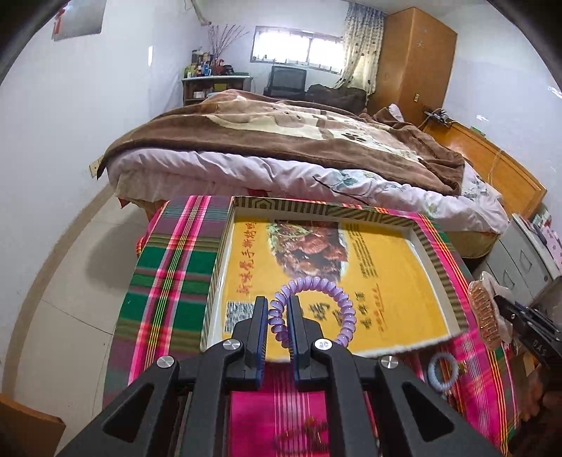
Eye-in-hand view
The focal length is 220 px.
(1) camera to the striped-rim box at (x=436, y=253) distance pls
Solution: around 28.3 cm
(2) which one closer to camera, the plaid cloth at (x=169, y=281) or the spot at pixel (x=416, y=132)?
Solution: the plaid cloth at (x=169, y=281)
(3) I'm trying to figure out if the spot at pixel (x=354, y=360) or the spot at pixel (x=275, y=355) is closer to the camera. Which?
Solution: the spot at pixel (x=354, y=360)
